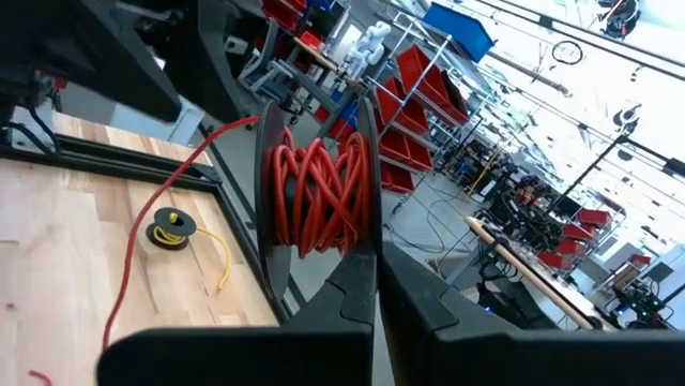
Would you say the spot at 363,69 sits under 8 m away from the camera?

Yes

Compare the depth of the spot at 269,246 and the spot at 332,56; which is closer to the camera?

The spot at 269,246

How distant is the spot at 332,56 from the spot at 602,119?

3.08 m

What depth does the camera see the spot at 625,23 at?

3.19 m

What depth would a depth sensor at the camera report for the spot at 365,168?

0.11 m

